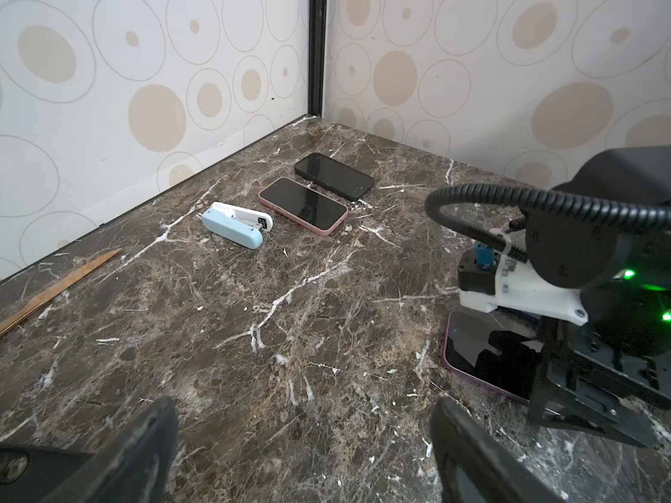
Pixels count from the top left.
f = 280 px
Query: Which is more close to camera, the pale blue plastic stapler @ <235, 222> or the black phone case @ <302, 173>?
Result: the pale blue plastic stapler
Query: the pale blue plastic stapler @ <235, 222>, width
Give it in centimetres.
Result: about 5.0 centimetres
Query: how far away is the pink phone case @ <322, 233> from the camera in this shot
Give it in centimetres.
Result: about 43.3 centimetres
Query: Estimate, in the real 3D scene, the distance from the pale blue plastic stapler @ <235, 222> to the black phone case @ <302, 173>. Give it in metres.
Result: about 0.187 metres
